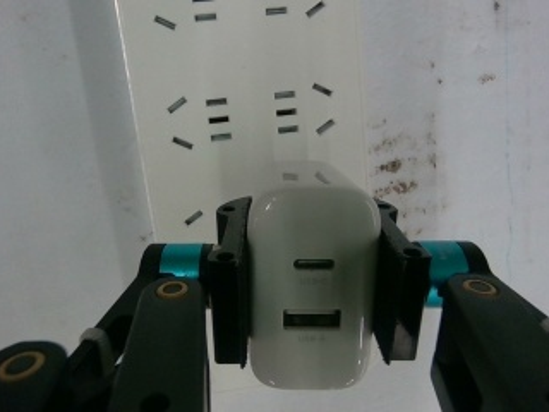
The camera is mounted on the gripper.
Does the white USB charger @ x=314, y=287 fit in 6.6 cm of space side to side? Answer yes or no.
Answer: Yes
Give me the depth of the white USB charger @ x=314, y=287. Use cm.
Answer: 8.5 cm
